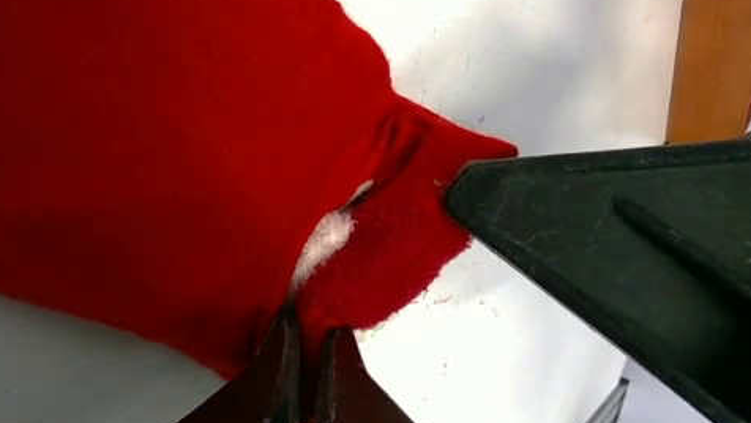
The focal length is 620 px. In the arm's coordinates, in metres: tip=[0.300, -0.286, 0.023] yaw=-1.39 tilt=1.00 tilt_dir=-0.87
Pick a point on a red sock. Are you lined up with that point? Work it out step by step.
Red sock: at (112, 92)
Spot straight below the gripper: (290, 319)
Offset right in the picture ≈ -0.041 m
Offset up in the picture ≈ 0.062 m
Picture right, in the arm's axes = (cos(yaw), sin(yaw)) = (cos(-1.39), sin(-1.39)) = (0.180, -0.984)
Picture up, in the arm's axes = (-sin(yaw), cos(yaw)) = (0.984, 0.180)
Move = offset right · picture right + offset up · picture up = -0.041 · (0.180, -0.984) + 0.062 · (0.984, 0.180) = (0.054, 0.052) m
Goal = tip + move = (0.300, -0.286) + (0.054, 0.052) = (0.354, -0.234) m
Distance to move = √(0.054² + 0.052²) = 0.075 m
Lined up (within 0.02 m)? 0.075 ≥ 0.02, so no
